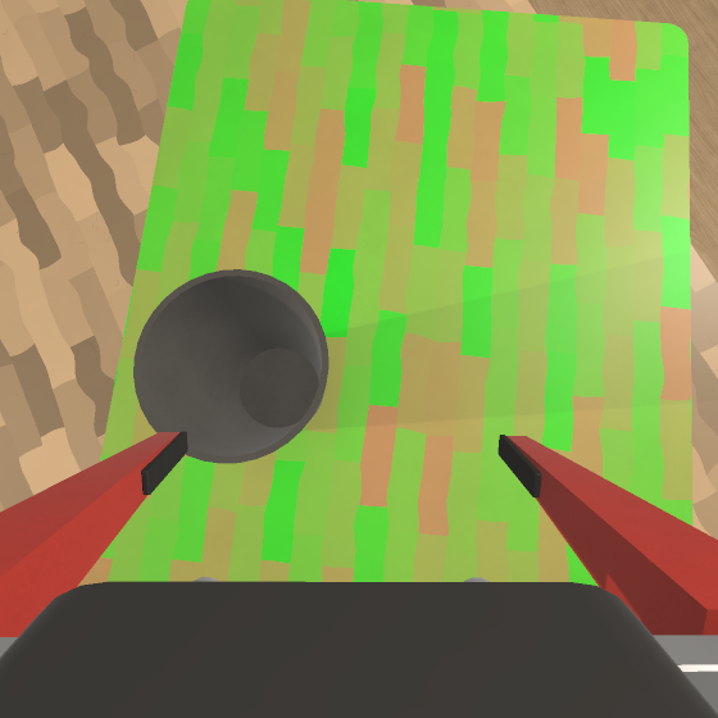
pointing line of jaws within 4 cm of the point at column 175, row 348
Yes or no?
no

In the photo, does the cup at column 231, row 366 appear to the left of the hand? Yes or no?
yes

Depth to the cup at column 231, row 366, please. In centimetres, please.
28.0 cm

